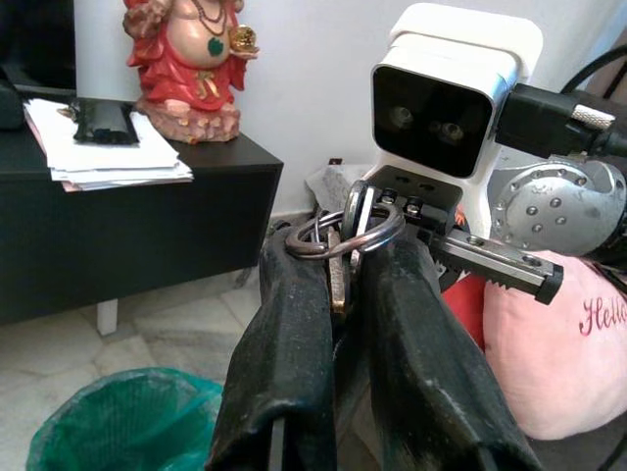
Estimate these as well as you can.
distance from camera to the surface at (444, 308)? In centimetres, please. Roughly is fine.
~7 centimetres.

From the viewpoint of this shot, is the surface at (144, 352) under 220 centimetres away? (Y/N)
Y.

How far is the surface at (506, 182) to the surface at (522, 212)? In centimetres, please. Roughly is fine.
~2 centimetres.

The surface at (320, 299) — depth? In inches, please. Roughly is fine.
~3 inches.

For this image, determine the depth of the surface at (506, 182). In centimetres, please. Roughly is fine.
~21 centimetres.

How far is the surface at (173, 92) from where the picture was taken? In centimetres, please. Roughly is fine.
~87 centimetres.

